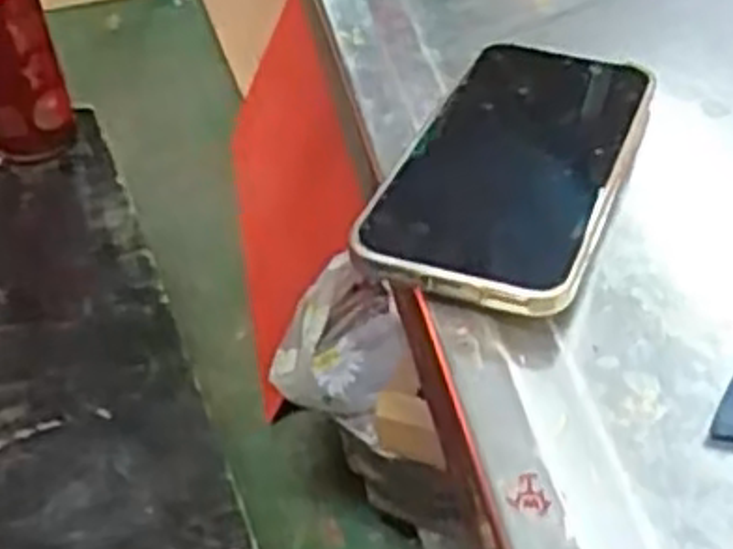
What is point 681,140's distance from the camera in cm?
42.5

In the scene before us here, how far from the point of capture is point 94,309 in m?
0.886

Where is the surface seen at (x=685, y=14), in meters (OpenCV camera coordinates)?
(0.147, -0.121, 0.502)

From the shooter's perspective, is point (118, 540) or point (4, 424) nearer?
point (118, 540)

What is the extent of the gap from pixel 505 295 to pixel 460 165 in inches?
2.85

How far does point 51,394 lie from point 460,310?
534mm

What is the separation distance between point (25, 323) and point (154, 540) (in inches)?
9.87

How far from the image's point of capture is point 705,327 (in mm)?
350

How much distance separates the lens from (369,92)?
1.449 ft

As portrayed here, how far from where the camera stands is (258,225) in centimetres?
137.5

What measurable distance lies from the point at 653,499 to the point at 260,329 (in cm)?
105.4

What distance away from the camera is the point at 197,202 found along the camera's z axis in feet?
4.809

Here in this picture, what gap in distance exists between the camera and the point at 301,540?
109.5cm

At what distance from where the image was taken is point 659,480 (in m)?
0.307

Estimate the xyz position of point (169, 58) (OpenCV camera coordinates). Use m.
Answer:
(-0.287, -0.317, 1.670)

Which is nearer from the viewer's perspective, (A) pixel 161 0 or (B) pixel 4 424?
(B) pixel 4 424

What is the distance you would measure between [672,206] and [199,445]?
48.6 cm

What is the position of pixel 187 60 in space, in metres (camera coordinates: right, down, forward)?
(-0.258, -0.312, 1.653)

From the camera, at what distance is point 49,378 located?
2.724 feet

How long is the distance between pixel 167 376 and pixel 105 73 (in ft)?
3.192

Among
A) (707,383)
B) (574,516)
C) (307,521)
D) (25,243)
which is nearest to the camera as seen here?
(574,516)

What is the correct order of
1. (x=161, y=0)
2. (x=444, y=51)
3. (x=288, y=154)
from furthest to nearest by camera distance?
1. (x=161, y=0)
2. (x=288, y=154)
3. (x=444, y=51)
